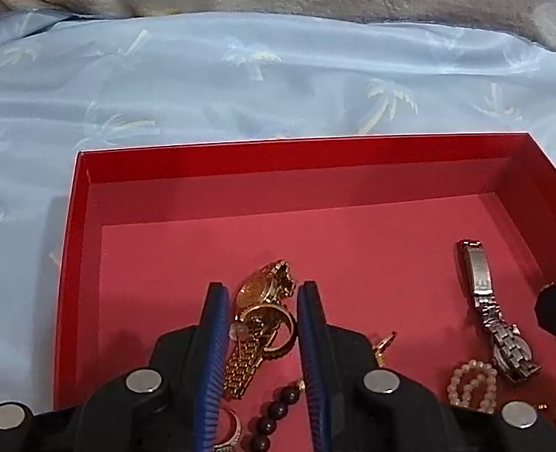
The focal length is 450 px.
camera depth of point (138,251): 21 cm
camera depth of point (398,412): 7 cm
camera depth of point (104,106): 25 cm
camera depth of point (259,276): 20 cm
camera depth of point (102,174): 19 cm
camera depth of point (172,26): 30 cm
